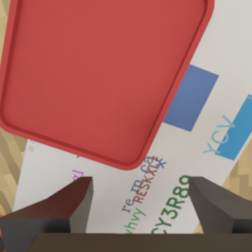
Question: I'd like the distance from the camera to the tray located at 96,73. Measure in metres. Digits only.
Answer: 0.234

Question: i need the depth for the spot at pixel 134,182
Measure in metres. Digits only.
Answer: 0.289

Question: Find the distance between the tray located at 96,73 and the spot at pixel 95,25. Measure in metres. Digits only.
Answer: 0.050

